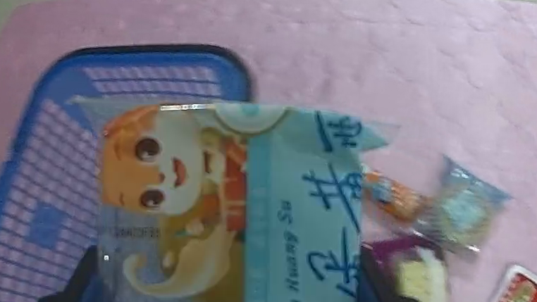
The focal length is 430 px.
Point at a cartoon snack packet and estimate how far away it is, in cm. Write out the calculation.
Pixel: (227, 244)
Opposite edges: (99, 237), (358, 247)
Apparent span = sqrt((358 - 99)^2 + (247 - 237)^2) = 259 px
Physical span: about 6.3 cm
Depth = focal length * physical span / apparent span = 430 * 6.3 / 259 = 10.5 cm
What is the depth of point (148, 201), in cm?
10.2
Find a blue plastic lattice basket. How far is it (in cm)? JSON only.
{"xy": [40, 222], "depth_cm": 32.5}
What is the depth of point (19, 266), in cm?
30.2
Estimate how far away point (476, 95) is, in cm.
34.5
